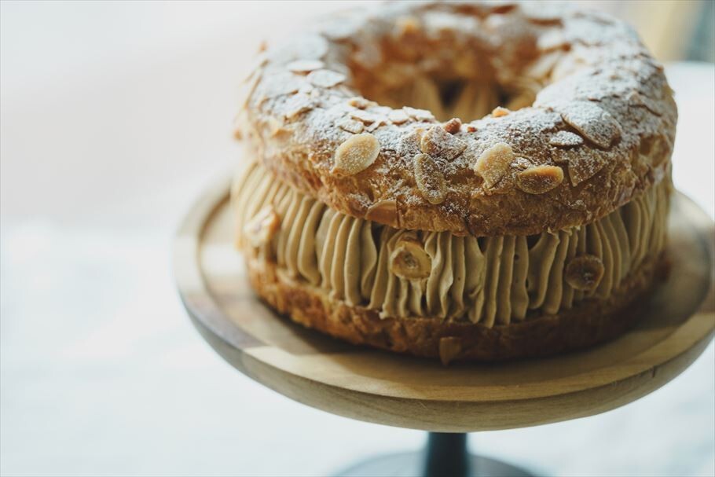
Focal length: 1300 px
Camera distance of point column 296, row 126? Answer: 0.469 m
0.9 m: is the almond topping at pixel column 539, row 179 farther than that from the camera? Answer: no
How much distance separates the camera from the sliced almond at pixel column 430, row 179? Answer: 0.441 m
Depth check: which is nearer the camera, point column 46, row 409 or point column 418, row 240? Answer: point column 418, row 240
